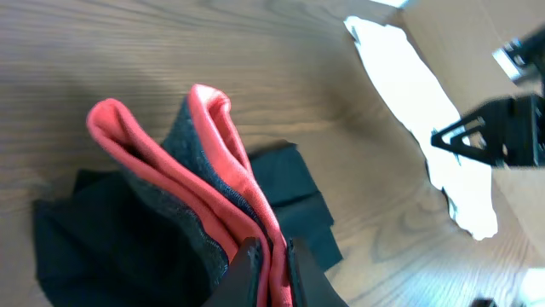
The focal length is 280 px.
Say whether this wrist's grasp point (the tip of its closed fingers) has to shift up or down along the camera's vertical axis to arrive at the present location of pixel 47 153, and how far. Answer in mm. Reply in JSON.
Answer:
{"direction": "up", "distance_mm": 34}

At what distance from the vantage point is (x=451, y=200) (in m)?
0.574

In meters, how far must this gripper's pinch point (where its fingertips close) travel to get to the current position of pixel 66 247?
0.208

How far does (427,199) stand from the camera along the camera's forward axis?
54.4 centimetres

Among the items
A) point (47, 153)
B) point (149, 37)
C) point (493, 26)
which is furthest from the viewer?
point (493, 26)

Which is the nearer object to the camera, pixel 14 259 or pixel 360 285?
pixel 14 259

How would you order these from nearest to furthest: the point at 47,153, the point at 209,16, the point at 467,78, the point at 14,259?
the point at 14,259 → the point at 47,153 → the point at 209,16 → the point at 467,78

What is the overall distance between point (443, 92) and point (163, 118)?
2.511ft

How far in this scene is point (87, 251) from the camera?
0.709 ft

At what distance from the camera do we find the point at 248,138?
0.376m

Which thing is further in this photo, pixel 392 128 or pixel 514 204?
pixel 514 204

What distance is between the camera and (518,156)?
9.63 inches

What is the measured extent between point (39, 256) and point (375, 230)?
0.411 metres

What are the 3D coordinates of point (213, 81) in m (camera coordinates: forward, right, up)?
(0.382, -0.085, 0.100)

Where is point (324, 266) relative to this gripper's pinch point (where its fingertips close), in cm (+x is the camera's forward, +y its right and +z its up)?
(26.0, 6.5, -11.1)

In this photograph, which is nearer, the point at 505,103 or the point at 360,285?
the point at 505,103

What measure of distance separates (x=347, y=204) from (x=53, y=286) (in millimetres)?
356

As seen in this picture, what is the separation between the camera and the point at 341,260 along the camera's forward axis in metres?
0.379

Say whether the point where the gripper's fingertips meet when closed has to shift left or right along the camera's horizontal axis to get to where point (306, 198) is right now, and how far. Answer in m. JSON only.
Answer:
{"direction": "right", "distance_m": 0.045}

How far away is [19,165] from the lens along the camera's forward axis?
239 millimetres

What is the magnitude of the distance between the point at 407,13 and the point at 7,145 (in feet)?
3.182

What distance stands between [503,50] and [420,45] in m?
0.631

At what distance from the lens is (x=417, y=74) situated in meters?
0.725

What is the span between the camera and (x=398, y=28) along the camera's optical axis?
75.5 cm

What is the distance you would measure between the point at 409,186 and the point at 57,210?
53.1cm

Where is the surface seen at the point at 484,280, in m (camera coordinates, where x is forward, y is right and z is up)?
(0.537, 0.411, -0.249)

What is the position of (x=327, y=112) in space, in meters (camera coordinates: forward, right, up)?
(0.484, 0.092, 0.071)
